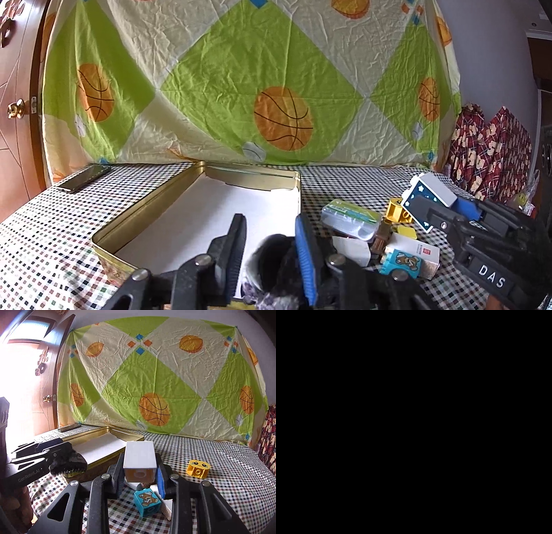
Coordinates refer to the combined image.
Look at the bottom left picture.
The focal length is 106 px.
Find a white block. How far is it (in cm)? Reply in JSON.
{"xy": [139, 456], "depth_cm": 10.2}
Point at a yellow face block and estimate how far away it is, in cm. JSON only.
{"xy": [198, 468], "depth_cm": 22.3}
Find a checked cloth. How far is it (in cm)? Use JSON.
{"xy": [224, 474], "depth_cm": 21.4}
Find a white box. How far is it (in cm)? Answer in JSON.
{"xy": [168, 504], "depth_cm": 13.1}
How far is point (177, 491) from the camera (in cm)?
6.0
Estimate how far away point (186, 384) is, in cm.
42.7
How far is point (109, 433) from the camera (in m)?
0.461
